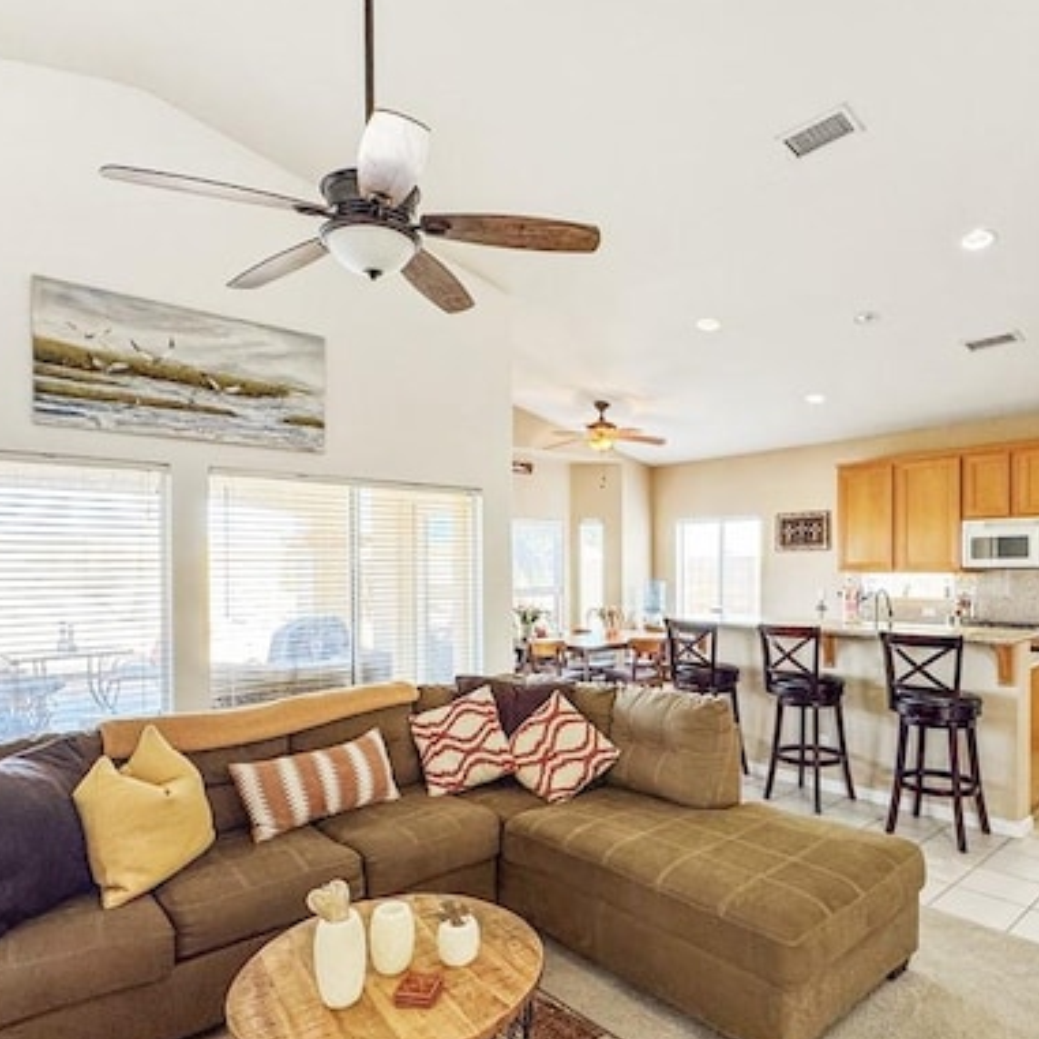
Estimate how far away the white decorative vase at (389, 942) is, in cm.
182.4
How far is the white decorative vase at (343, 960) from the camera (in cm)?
169.4
